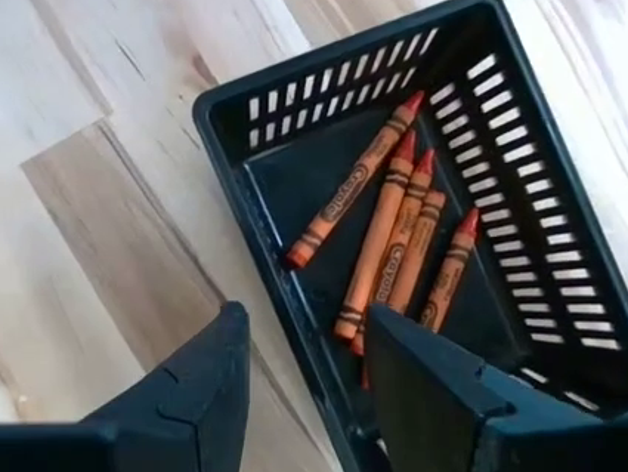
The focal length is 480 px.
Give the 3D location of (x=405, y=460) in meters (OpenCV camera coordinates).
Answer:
(0.015, 0.038, 0.083)

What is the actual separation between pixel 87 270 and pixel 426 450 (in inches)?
6.20

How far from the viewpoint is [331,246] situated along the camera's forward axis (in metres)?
0.21

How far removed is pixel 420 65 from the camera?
0.20 meters

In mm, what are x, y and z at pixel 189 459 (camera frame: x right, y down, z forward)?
(-14, 25, 52)

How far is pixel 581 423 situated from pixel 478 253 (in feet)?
0.54

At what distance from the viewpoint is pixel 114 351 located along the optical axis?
0.615ft

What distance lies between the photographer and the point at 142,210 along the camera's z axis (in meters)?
0.19

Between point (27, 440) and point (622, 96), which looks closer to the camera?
point (27, 440)

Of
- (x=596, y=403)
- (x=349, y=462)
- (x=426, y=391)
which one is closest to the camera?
(x=426, y=391)

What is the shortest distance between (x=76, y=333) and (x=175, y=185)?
7.2 cm

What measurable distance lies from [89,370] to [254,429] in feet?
0.24

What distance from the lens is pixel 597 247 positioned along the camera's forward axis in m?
0.17

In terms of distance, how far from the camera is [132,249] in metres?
0.19

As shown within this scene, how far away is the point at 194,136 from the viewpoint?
7.85 inches

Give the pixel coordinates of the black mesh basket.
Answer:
(268,96)

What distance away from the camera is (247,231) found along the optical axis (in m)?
0.15

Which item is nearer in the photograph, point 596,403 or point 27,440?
point 27,440
